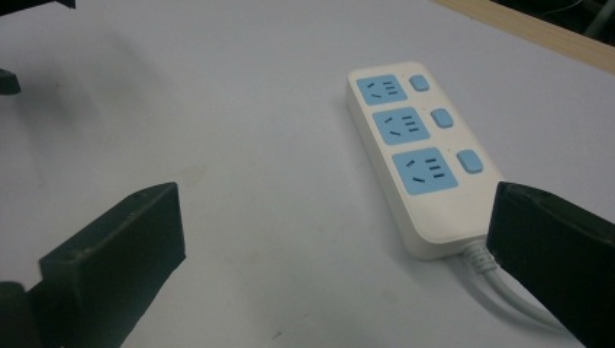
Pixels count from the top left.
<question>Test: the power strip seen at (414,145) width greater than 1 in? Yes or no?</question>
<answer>yes</answer>
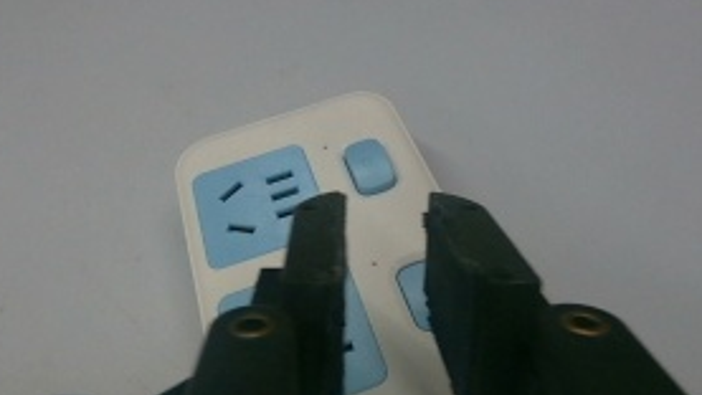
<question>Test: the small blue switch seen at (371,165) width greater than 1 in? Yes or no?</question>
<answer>no</answer>
